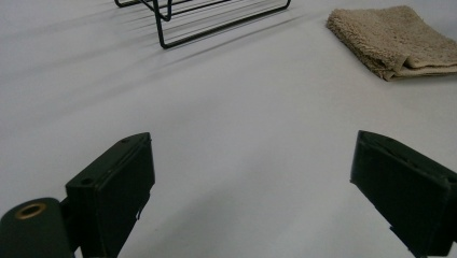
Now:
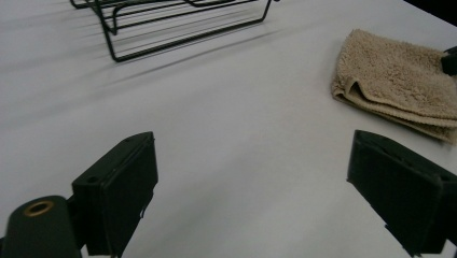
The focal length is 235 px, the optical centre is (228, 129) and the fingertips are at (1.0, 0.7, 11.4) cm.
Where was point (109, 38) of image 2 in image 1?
[160, 26]
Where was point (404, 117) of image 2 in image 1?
[439, 71]
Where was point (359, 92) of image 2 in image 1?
[405, 65]
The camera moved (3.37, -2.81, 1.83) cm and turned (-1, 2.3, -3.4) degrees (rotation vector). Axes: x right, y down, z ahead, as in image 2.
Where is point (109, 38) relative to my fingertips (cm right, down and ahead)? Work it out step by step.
In image 1: (160, 26)
Lens distortion: small
Without the rotation = (160, 26) rotated by (1, -2.3, 3.4) degrees = (156, 16)
Shift in x = 156 − 109 = 47 px
Pixels from centre = 156 − 228 = -72 px
Depth = (focal length × move right − pixels from centre × move ahead) / shift = (235 × 3.37 − (-72) × 1.83) / 47 = (791.95 − (-131.76)) / 47 = 923.71 / 47 = 19.7 cm
Right of the camera = (x − centre x) × depth / focal length = (109 − 228) × 19.7 / 235 = -10.0 cm
Down from the camera = (y − centre y) × depth / focal length = (38 − 129) × 19.7 / 235 = -7.6 cm
Offset = (right, down, depth) − fingertips = (-10.0, -7.6, 19.7) − (1.0, 0.7, 11.4) = (-11.0, -8.3, 8.3) cm
Between the fingers? no
